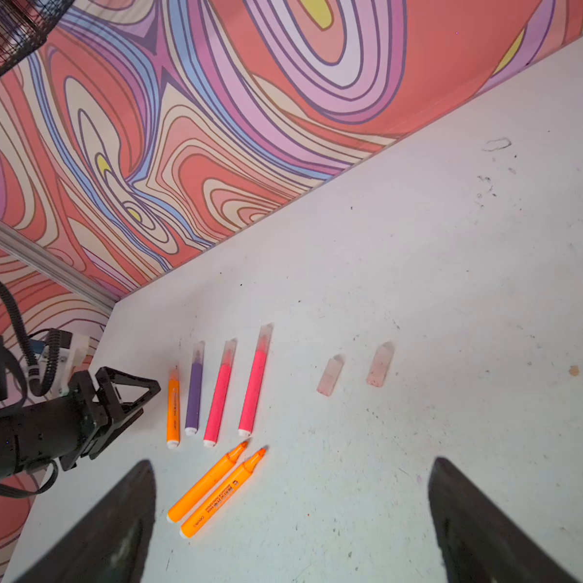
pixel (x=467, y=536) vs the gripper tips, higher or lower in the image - lower
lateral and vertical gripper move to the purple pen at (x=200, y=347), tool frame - left by 0.132 m; down by 0.222 m
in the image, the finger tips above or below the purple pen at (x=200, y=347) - below
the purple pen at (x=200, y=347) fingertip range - 0.448 m
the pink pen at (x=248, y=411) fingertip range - 0.307 m
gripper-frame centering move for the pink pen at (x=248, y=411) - left by 0.041 m; down by 0.207 m
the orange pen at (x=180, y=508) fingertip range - 0.348 m
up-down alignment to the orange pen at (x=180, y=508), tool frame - down by 0.284 m
